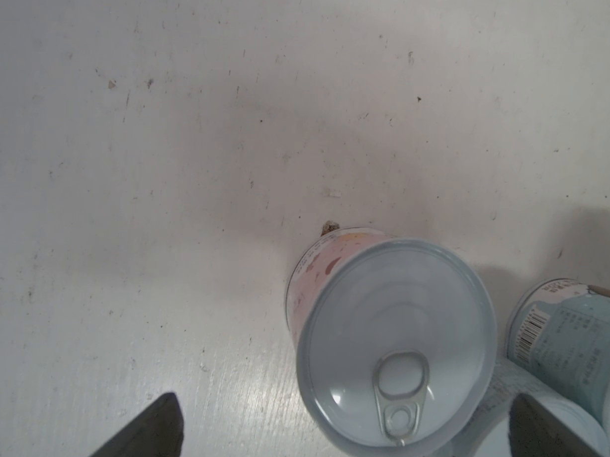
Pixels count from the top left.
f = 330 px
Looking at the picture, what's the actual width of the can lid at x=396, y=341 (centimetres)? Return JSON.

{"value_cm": 7.1}

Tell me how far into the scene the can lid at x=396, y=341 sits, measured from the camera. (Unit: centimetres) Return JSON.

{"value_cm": 11.6}

